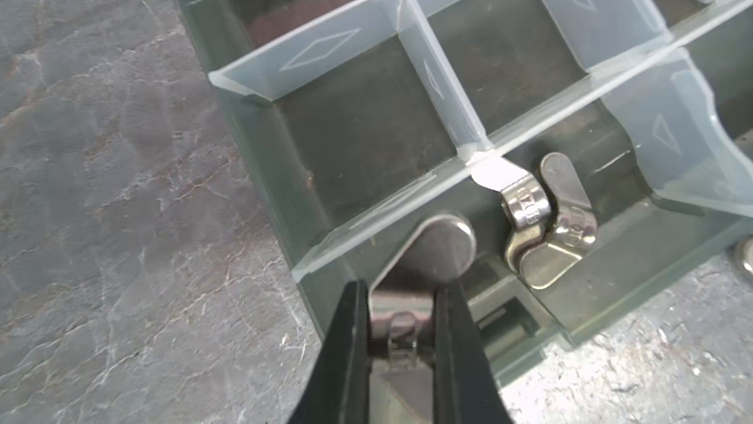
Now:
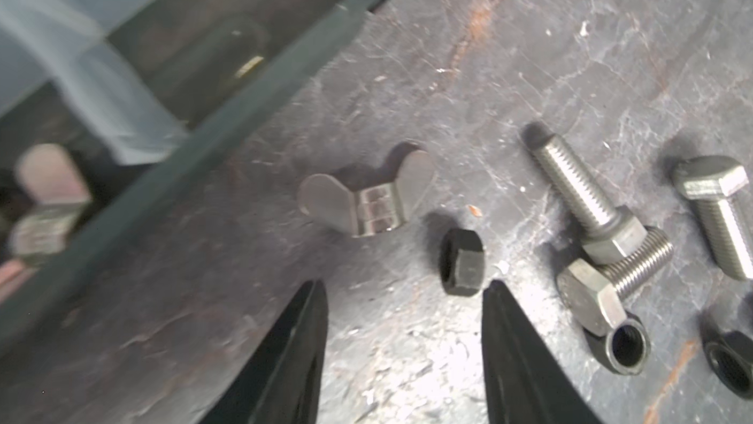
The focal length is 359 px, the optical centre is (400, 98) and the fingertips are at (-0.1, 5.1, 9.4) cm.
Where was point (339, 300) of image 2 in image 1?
[734, 345]
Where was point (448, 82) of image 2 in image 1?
out of view
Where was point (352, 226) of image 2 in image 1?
out of view
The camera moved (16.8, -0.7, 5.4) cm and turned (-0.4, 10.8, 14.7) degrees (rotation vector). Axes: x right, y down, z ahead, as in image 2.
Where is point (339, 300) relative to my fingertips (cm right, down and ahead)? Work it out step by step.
Match in image 1: (734, 345)
Lens distortion: small
Without the rotation = (734, 345) rotated by (0.4, -10.8, -14.7) degrees = (666, 235)
Parallax in x = 666 - 339 = 327 px
Pixels from centre = 666 - 400 = 266 px
Depth = (focal length * move right - pixels from centre * move ahead) / parallax = (359 * 16.8 - 266 * 5.4) / 327 = (6031.2 - 1436.4) / 327 = 4594.8 / 327 = 14.1 cm
Right of the camera ~ -2.4 cm
Down from the camera ~ 7.5 cm
From the fingertips = (right, down, depth) - fingertips = (-2.4, 7.5, 14.1) - (-0.1, 5.1, 9.4) = (-2.3, 2.4, 4.7) cm
Between the fingers? no
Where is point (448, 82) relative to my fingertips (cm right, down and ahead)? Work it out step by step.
Match in image 1: out of view, so can't triangulate
Estimated depth ~ 16.4 cm
Right of the camera = (x - centre x) * depth / focal length = (448 - 400) * 16.4 / 359 = 2.2 cm
Down from the camera = (y - centre y) * depth / focal length = (82 - 98) * 16.4 / 359 = -0.7 cm
From the fingertips = (right, down, depth) - fingertips = (2.2, -0.7, 16.4) - (-0.1, 5.1, 9.4) = (2.3, -5.8, 7.0) cm
Between the fingers? no
